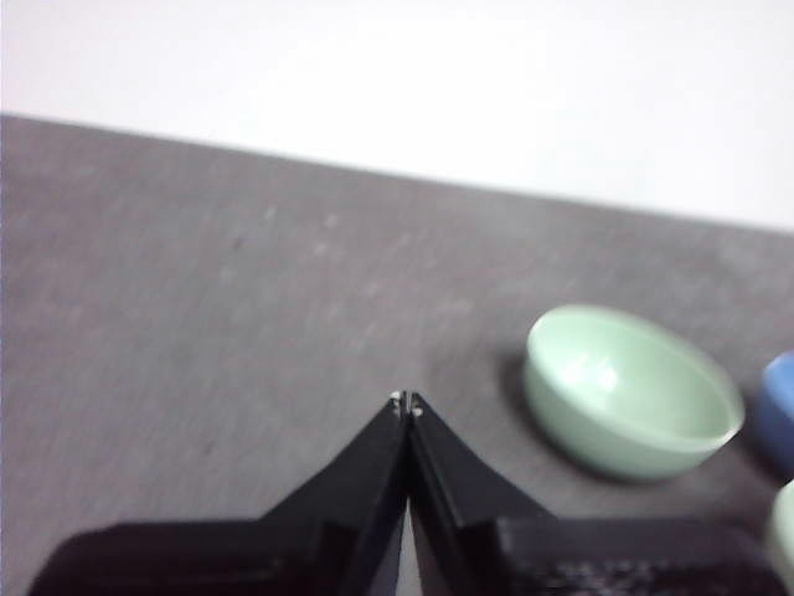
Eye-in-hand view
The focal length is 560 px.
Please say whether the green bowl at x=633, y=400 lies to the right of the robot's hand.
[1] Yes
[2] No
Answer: 1
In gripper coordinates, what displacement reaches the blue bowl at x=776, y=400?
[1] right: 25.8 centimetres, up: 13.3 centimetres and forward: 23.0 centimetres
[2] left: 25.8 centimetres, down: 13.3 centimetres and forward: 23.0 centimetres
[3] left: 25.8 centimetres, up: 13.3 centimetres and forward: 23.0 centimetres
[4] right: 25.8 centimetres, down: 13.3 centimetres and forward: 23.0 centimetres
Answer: 4
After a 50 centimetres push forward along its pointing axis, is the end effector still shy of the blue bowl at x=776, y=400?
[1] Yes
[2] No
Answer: 2
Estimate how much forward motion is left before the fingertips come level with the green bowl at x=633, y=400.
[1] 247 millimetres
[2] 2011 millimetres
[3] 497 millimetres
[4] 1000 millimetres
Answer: 1
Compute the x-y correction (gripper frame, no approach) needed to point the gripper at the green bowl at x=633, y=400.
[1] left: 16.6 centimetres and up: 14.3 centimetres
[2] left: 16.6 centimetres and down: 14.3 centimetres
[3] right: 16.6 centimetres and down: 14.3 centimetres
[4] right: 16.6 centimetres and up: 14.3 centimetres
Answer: 3
